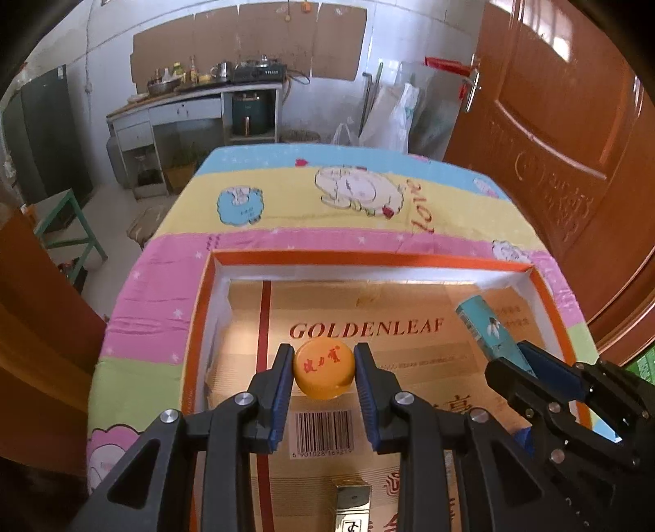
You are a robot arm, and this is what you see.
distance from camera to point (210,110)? Depth: 1.087 meters.
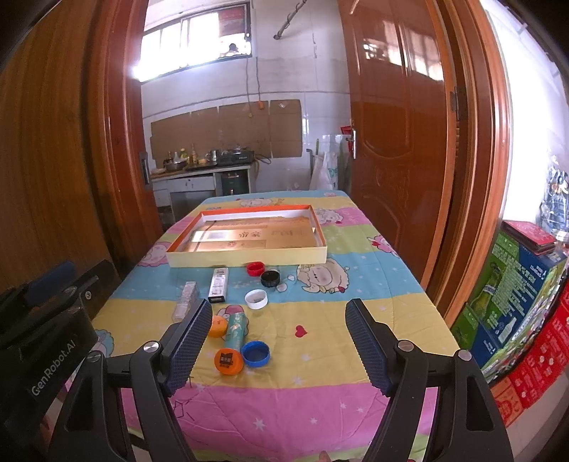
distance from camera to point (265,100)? Depth: 1.995 meters.
